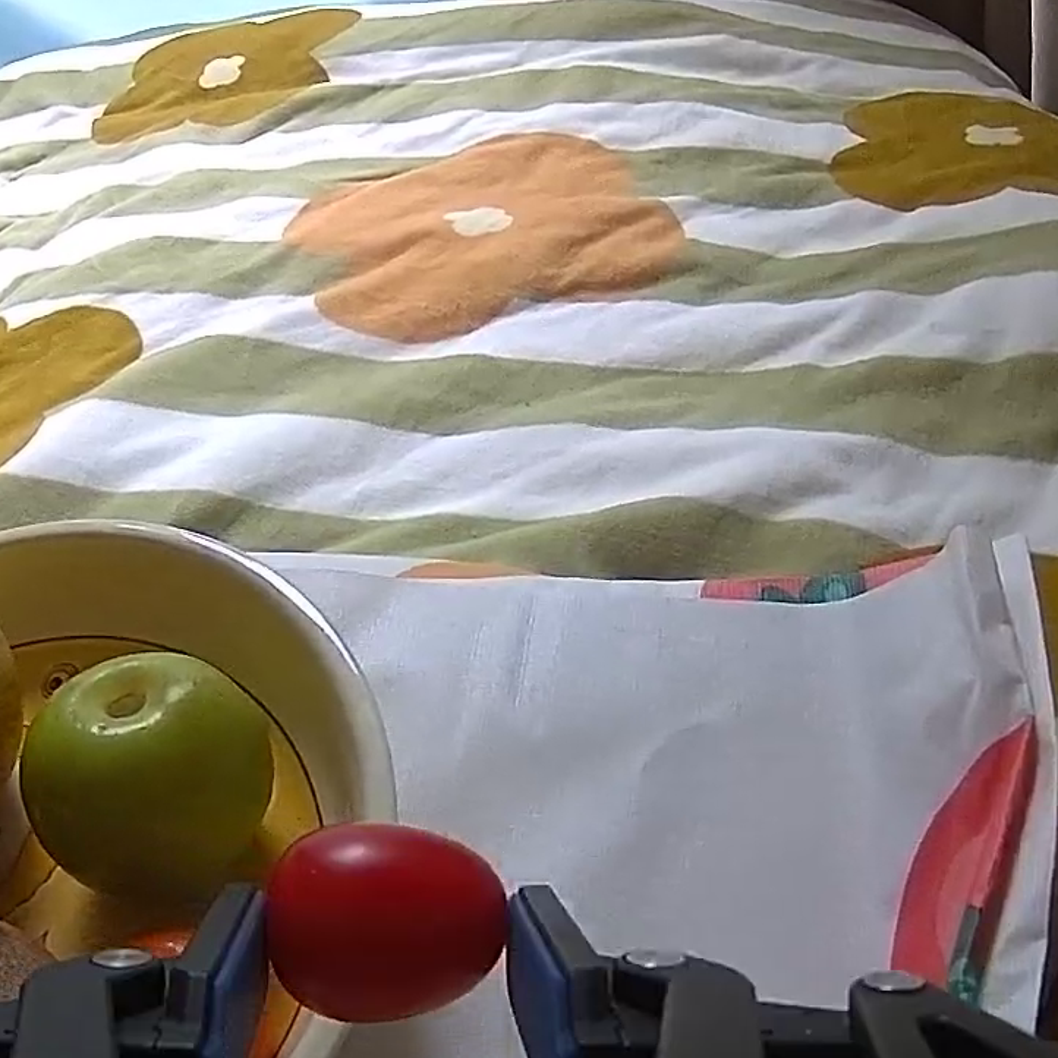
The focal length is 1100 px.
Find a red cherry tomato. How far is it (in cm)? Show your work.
Position in the image: (383, 925)
Opposite edges: (386, 825), (386, 1020)
Span in the image = 1020 - 825 = 195 px
True span ~ 2.6 cm
Distance from the camera = focal length * true span / span in the image = 1100 * 2.6 / 195 = 14.7 cm
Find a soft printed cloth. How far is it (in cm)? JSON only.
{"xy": [586, 283], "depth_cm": 68.0}
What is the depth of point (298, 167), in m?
0.85
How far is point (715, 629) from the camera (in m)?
0.26
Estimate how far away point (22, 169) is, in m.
1.01
